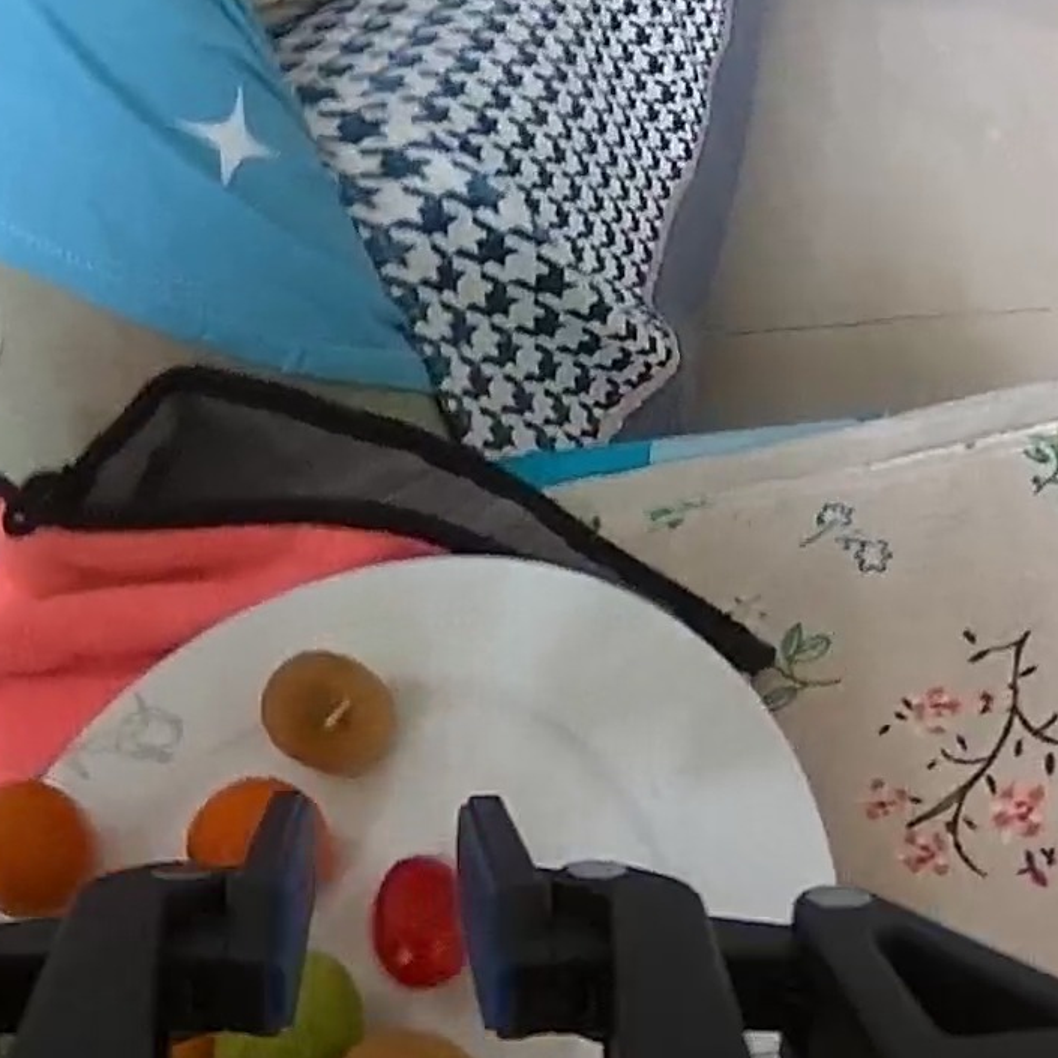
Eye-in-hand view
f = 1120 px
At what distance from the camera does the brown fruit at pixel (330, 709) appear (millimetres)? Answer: The brown fruit at pixel (330, 709) sits about 235 mm away.
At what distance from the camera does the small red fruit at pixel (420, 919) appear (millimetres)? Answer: The small red fruit at pixel (420, 919) sits about 203 mm away.
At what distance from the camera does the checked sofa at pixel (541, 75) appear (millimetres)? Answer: The checked sofa at pixel (541, 75) sits about 494 mm away.
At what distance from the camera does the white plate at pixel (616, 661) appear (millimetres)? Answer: The white plate at pixel (616, 661) sits about 225 mm away.
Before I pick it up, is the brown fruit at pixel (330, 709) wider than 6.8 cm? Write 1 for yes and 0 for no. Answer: 0
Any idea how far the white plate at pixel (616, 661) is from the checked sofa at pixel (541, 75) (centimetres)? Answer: Around 37.0 cm.
